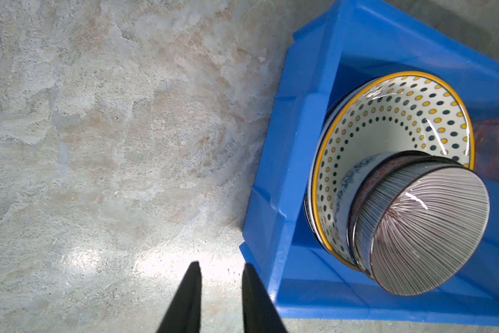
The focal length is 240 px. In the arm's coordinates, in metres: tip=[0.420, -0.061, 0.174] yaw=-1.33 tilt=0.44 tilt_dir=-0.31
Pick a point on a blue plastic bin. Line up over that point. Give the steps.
Blue plastic bin: at (364, 41)
Going straight down, the gripper lands at: (181, 172)
Offset right in the picture ≈ 0.160 m
Offset up in the picture ≈ 0.120 m
Picture right, in the arm's axes = (cos(yaw), sin(yaw)) = (cos(-1.33), sin(-1.33)) = (0.238, -0.971)
Picture up, in the arm's axes = (-sin(yaw), cos(yaw)) = (0.971, 0.238)
Move = offset right × picture right + offset up × picture up = 0.160 × (0.238, -0.971) + 0.120 × (0.971, 0.238) = (0.155, -0.127) m
Target = tip + move = (0.420, -0.061) + (0.155, -0.127) = (0.575, -0.188) m
Distance to move = √(0.155² + (-0.127)²) = 0.200 m
Lined up before moving (within 0.02 m)? 0.200 ≥ 0.02, so no
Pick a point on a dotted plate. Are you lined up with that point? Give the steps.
Dotted plate: at (406, 113)
Going straight down, the gripper lands at: (181, 172)
Offset right in the picture ≈ 0.252 m
Offset up in the picture ≈ 0.061 m
Picture right, in the arm's axes = (cos(yaw), sin(yaw)) = (cos(-1.33), sin(-1.33)) = (0.238, -0.971)
Picture up, in the arm's axes = (-sin(yaw), cos(yaw)) = (0.971, 0.238)
Move = offset right × picture right + offset up × picture up = 0.252 × (0.238, -0.971) + 0.061 × (0.971, 0.238) = (0.119, -0.230) m
Target = tip + move = (0.420, -0.061) + (0.119, -0.230) = (0.539, -0.291) m
Distance to move = √(0.119² + (-0.230)²) = 0.259 m
Lined up (within 0.02 m)? 0.259 ≥ 0.02, so no
